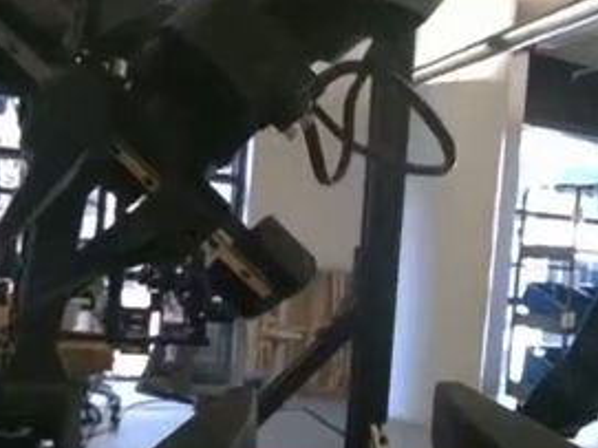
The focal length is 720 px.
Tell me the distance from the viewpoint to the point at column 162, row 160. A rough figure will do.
Looks like 31 centimetres.
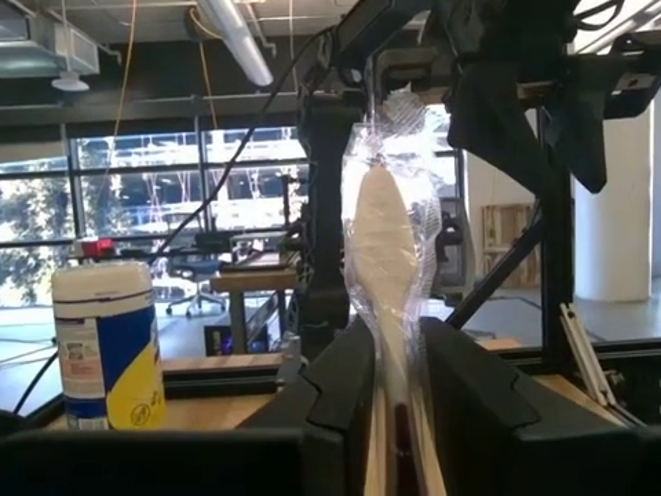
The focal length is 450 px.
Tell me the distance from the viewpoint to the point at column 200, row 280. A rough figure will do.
Looks like 427 centimetres.
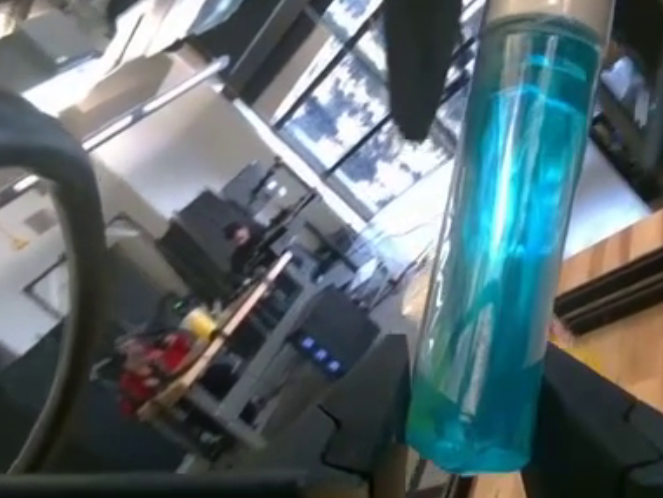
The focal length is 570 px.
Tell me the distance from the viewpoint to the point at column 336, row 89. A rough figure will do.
Looks like 494 centimetres.
